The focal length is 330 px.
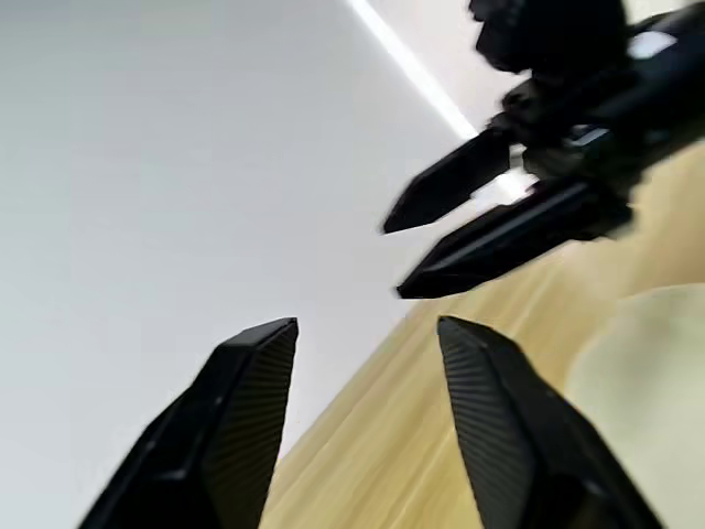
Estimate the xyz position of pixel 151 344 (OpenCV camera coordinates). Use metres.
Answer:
(-0.343, 0.097, 0.555)

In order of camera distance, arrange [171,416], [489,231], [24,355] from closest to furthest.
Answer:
[171,416], [489,231], [24,355]

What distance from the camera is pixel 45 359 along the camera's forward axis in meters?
0.50

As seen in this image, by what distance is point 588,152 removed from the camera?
0.426ft

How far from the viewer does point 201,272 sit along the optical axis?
59.2 centimetres

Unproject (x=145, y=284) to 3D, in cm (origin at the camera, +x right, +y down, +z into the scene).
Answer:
(-35.1, -0.2, 55.4)

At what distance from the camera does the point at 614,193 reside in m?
0.13

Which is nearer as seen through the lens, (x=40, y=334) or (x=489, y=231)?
(x=489, y=231)

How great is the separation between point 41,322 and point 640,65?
0.71 meters

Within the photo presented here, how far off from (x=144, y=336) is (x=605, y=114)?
0.63m

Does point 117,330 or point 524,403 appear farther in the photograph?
point 117,330

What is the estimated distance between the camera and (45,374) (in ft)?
1.63

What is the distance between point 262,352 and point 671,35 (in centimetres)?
18.7

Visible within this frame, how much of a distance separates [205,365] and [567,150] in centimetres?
15.7

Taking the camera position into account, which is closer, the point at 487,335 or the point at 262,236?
the point at 487,335

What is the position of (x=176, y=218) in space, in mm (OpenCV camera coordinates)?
(-322, -120, 593)

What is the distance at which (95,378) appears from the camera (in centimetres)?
52.0

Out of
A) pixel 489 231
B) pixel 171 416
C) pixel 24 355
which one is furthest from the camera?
pixel 24 355

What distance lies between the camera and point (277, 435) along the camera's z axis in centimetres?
8.1

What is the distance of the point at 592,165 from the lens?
131 millimetres

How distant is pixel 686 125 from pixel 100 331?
680 mm

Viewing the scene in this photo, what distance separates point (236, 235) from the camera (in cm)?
63.7
